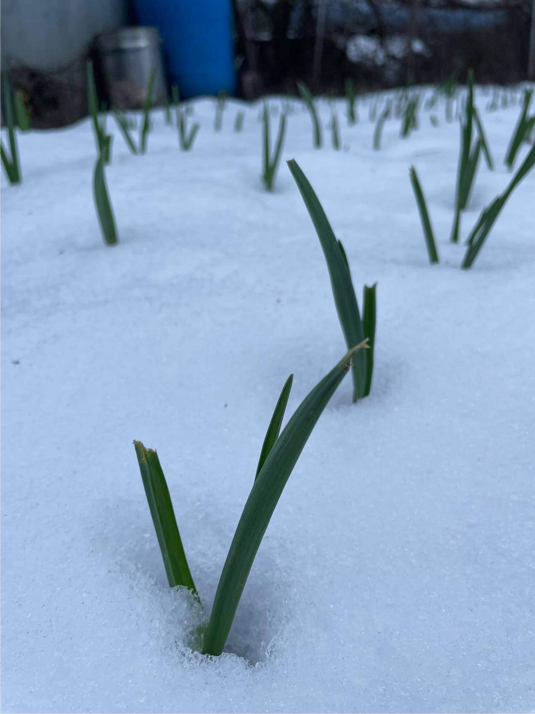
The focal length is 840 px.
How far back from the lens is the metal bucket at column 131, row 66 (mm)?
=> 3339
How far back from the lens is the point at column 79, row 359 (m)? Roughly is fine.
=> 0.81
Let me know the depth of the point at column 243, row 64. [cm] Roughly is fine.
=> 441
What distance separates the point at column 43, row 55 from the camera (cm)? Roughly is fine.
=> 289
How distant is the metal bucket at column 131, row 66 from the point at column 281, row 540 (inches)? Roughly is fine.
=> 121
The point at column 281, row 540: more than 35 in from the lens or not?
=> no
